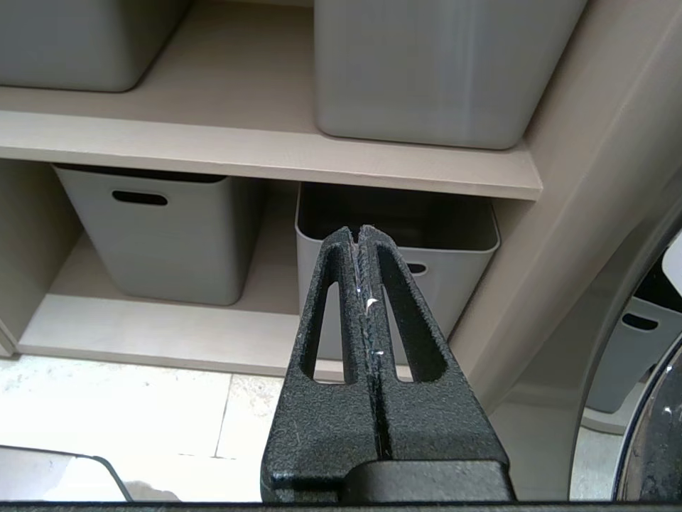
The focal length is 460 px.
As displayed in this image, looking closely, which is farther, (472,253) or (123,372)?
(123,372)

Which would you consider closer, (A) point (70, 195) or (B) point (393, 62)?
(B) point (393, 62)

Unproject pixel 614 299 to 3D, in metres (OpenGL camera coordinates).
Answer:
(0.211, -0.033, -0.368)

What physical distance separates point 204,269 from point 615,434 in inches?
23.62

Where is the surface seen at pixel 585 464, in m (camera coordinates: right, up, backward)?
(0.191, -0.163, -0.371)

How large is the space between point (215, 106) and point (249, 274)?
1.376 ft

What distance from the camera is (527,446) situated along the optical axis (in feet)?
1.577

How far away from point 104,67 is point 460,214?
518mm

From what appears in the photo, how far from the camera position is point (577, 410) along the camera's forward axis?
1.305 feet

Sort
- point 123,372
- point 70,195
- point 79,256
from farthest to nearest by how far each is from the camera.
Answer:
point 79,256
point 123,372
point 70,195

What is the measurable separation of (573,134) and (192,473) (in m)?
0.666

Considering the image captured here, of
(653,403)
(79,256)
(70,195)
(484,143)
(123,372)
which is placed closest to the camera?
(653,403)

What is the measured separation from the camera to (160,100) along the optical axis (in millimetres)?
541

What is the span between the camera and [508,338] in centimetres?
59.7

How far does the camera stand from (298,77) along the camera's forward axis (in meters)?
0.605

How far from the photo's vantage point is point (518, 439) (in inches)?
19.77

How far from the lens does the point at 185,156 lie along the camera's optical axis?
0.472 meters

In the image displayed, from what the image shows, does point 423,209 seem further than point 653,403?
Yes

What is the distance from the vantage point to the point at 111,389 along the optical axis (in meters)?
0.754

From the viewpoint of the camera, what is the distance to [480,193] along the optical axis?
0.492 metres

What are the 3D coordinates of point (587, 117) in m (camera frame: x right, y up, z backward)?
(0.216, 0.122, -0.416)

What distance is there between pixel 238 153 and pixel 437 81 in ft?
0.699

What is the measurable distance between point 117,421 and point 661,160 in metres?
0.783
